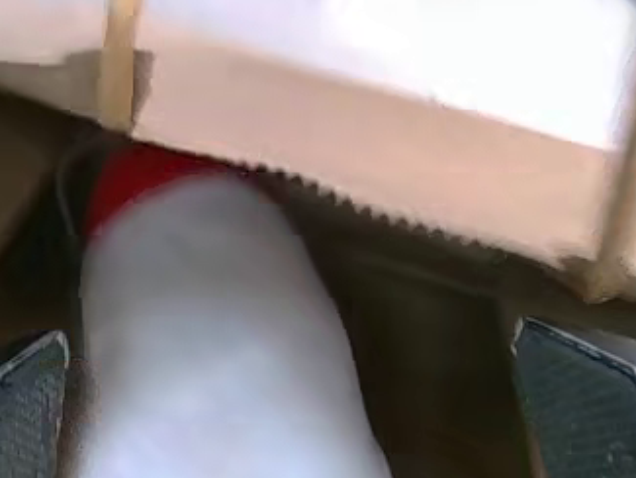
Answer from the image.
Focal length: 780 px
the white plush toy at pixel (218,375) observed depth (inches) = 5.4
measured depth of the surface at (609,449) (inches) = 3.2
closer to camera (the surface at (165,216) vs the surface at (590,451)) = surface at (590,451)
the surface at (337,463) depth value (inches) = 5.3
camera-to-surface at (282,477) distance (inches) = 5.1
